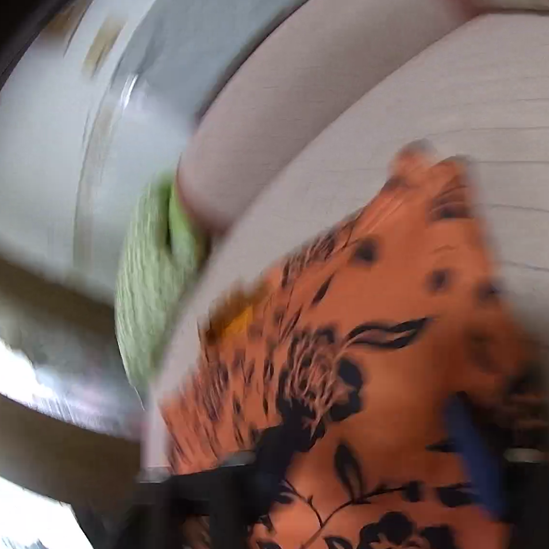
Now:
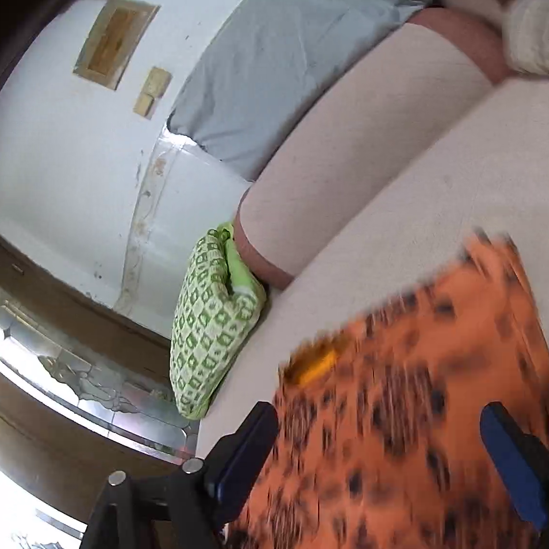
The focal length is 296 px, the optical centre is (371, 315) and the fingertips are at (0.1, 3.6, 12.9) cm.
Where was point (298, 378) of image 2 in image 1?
[220, 337]
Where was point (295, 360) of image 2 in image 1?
[212, 316]
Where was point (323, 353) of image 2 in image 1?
[239, 308]
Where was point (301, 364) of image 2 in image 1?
[220, 321]
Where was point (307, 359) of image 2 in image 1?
[224, 315]
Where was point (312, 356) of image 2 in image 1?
[229, 311]
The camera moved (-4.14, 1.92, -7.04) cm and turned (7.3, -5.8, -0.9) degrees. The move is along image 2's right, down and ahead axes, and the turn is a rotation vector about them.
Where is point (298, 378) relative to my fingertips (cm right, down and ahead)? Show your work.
In image 1: (220, 337)
Lens distortion: too large to triangulate
Estimated depth ≈ 35.7 cm
Right of the camera ≈ -9.3 cm
Down from the camera ≈ 8.0 cm
Offset = (right, down, depth) - fingertips = (-9.3, 8.0, 35.7) - (0.1, 3.6, 12.9) = (-9.4, 4.4, 22.8) cm
Between the fingers? no
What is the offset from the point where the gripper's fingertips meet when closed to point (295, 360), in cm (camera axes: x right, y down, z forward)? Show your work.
In image 1: (212, 316)
Lens distortion: too large to triangulate
Estimated depth ≈ 36.7 cm
Right of the camera ≈ -9.8 cm
Down from the camera ≈ 5.8 cm
Offset = (right, down, depth) - fingertips = (-9.8, 5.8, 36.7) - (0.1, 3.6, 12.9) = (-9.9, 2.2, 23.8) cm
Between the fingers? no
